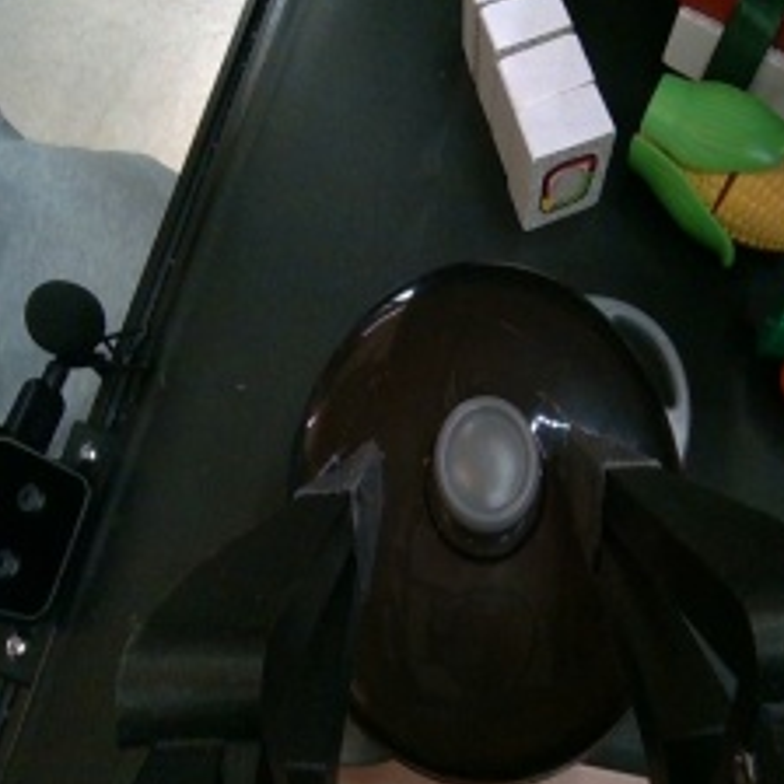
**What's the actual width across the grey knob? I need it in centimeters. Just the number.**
3.2

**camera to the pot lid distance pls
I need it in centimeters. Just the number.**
16.0

